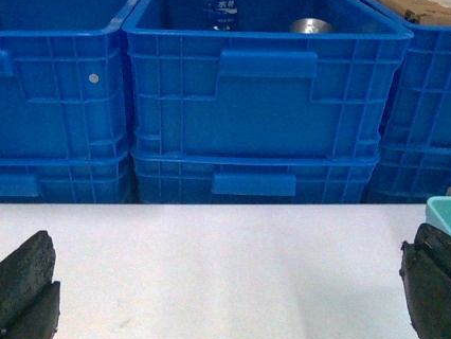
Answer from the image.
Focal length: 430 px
1. In which direction and by how much should the end effector translate sideways to align with the blue crate @ <260, 90> in millimetres? Roughly is fine.
About 69 mm right.
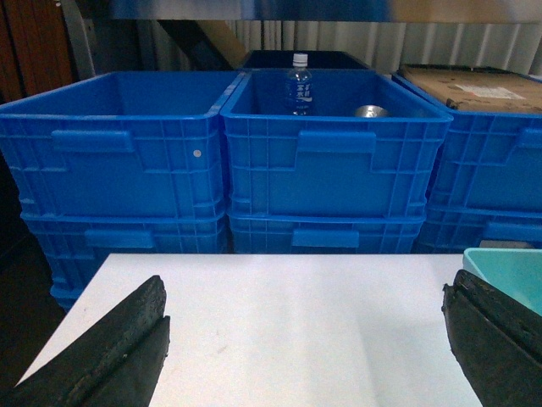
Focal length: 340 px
2. In which direction and by how much should the end effector translate sideways to align with the blue crate @ <330, 163> in millimetres? Roughly is fine.
About 69 mm right.
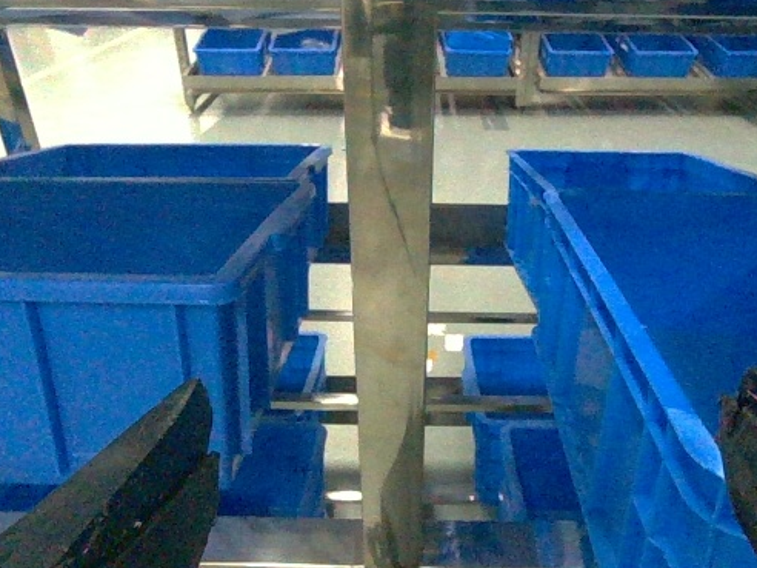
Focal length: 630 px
3. In which direction and by how much should the end effector translate sideways to align with the blue crate @ <70, 297> in millimetres? Roughly is fine.
About 232 mm left.
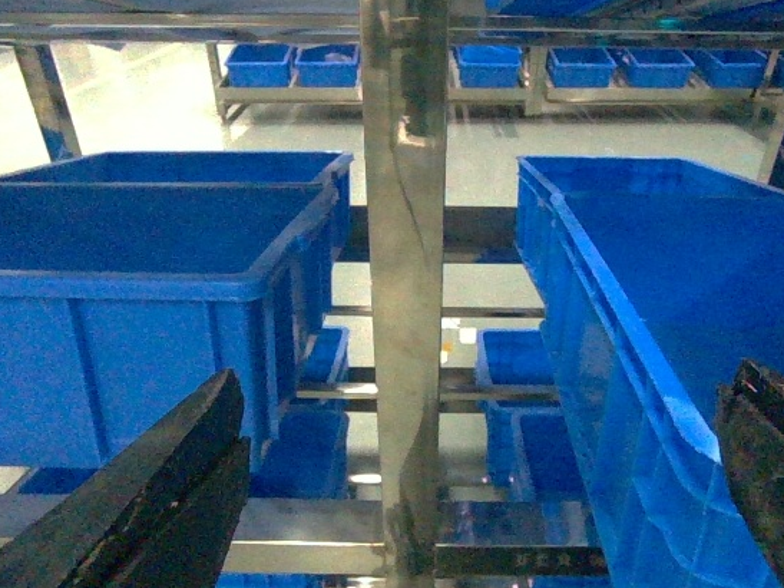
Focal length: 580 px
4. In which direction and by how much should the end effector translate sideways to align with the blue crate @ <111, 296> in millimetres? Roughly is fine.
About 231 mm left.
